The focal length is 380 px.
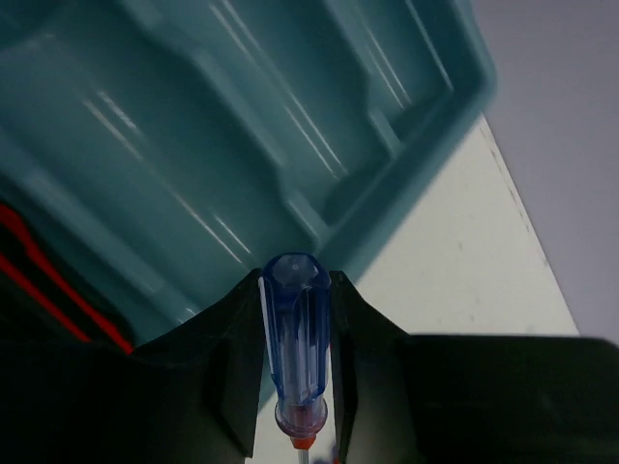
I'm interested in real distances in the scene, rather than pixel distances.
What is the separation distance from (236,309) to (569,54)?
49.1 centimetres

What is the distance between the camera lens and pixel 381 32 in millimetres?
379

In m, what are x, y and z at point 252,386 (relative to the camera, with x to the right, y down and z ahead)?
(-0.017, 0.043, 0.108)

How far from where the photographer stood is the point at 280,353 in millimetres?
138

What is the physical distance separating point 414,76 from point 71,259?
14.18 inches

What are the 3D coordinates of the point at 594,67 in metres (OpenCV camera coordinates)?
(0.308, -0.186, 0.408)

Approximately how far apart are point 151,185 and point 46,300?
107mm

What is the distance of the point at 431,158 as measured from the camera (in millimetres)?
339

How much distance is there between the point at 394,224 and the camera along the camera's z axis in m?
0.31

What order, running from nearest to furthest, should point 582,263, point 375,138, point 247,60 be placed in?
1. point 247,60
2. point 375,138
3. point 582,263

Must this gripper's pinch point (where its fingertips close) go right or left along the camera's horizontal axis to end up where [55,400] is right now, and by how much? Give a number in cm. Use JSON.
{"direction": "left", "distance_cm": 1.6}

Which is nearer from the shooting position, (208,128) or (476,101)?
(208,128)

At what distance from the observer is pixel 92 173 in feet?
0.86

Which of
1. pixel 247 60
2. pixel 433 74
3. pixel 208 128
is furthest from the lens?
pixel 433 74

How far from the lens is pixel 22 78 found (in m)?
0.24

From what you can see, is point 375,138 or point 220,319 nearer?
point 220,319

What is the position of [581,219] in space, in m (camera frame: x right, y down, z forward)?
(0.393, -0.025, 0.545)

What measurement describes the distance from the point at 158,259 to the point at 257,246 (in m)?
0.08

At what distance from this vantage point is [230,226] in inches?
12.41

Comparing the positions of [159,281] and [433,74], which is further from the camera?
[433,74]

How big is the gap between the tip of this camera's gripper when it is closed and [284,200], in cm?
15.3

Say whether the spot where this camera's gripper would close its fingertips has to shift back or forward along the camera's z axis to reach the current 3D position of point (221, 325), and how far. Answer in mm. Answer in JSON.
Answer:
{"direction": "back", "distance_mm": 59}

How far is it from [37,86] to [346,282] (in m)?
0.25

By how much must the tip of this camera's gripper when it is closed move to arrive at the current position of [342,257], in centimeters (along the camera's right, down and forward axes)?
(3.0, 0.0, 14.5)

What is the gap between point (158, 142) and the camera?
0.921 feet

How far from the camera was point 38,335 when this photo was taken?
0.21m
